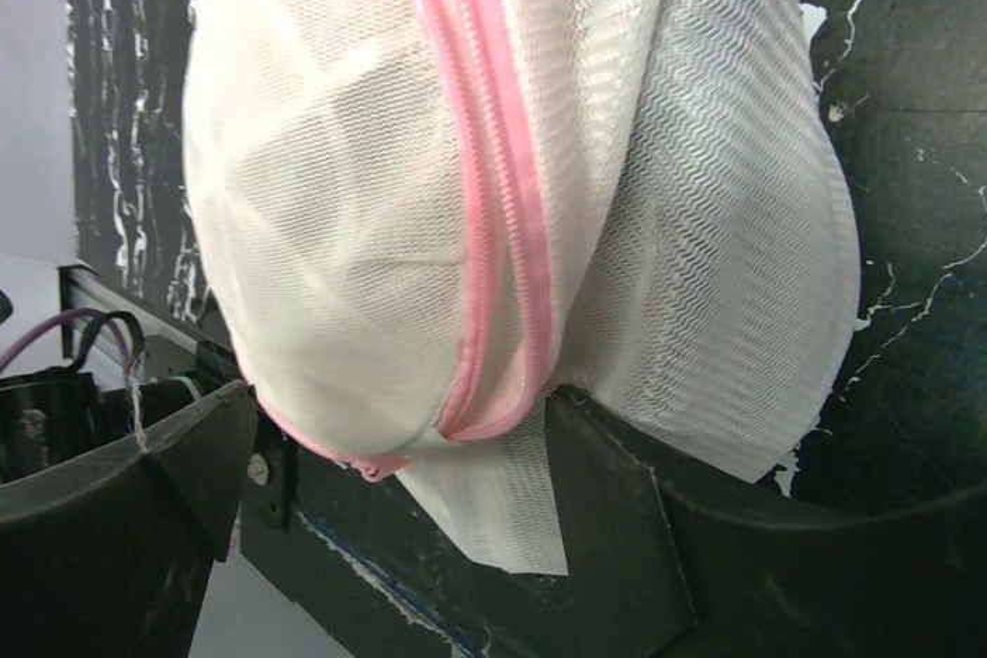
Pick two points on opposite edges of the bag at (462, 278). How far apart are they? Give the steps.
Real span ≈ 15.2 cm
Opposite edges: (208, 278), (856, 278)
Span in pixels = 856 - 208 = 648 px
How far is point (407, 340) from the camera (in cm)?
12.6
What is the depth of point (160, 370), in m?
0.447
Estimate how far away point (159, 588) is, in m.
0.095
